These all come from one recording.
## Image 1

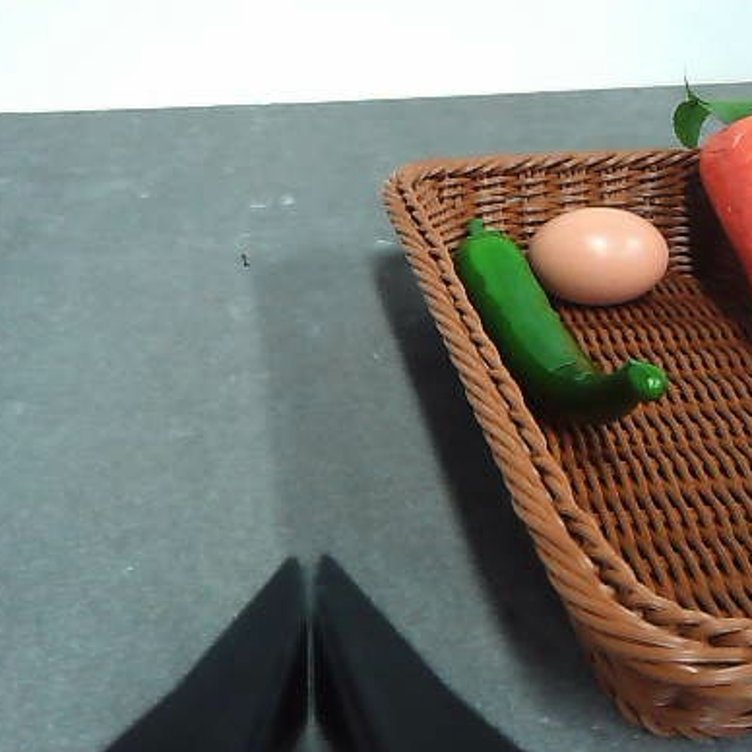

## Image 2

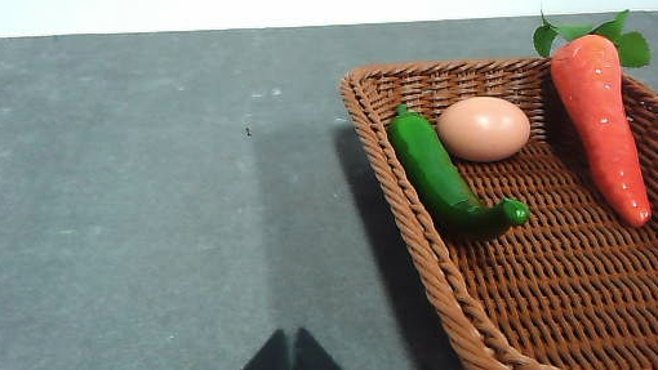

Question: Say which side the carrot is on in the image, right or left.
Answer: Right

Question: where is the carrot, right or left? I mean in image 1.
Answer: Right

